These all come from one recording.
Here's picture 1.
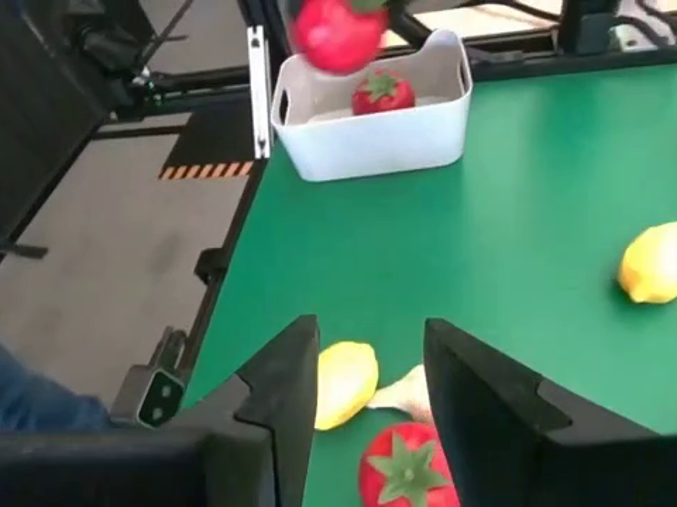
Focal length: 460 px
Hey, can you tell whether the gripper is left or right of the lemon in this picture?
left

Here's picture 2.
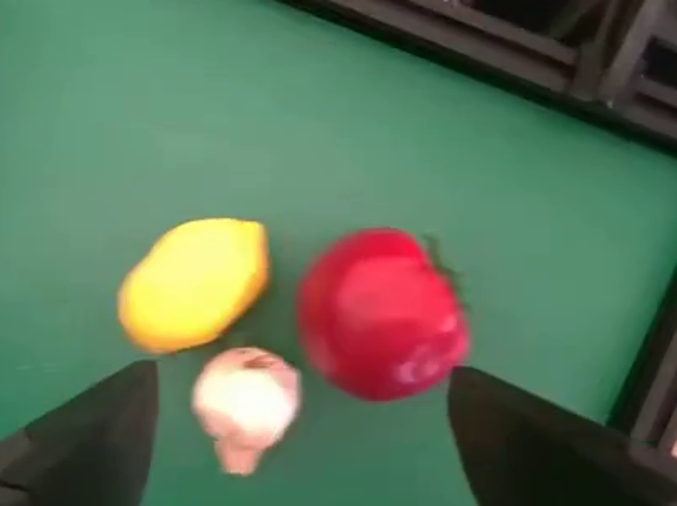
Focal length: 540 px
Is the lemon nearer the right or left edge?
left

